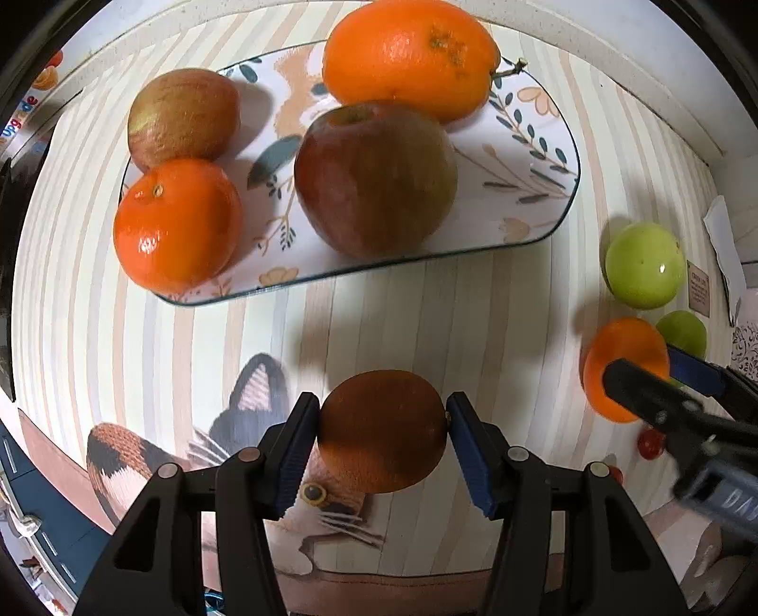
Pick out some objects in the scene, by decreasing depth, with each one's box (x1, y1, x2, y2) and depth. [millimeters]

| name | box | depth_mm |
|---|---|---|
| white patterned tray | [163, 42, 580, 305] | 139 |
| orange fruit | [113, 159, 242, 295] | 87 |

